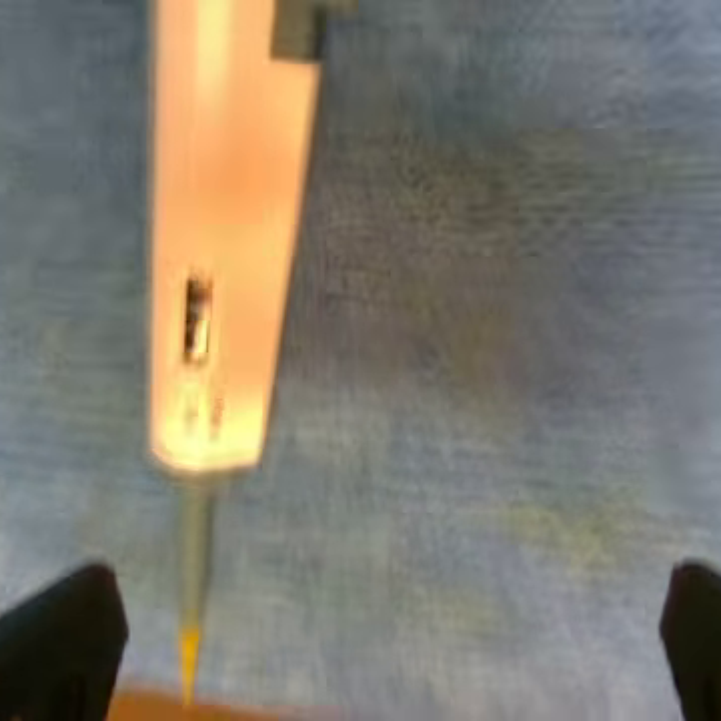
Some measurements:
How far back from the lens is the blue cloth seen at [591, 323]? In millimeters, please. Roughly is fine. 157
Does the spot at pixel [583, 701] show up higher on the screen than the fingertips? no
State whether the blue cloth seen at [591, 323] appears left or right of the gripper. right
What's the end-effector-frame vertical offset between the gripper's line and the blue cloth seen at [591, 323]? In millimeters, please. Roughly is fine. 13 up
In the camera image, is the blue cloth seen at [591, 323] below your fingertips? no
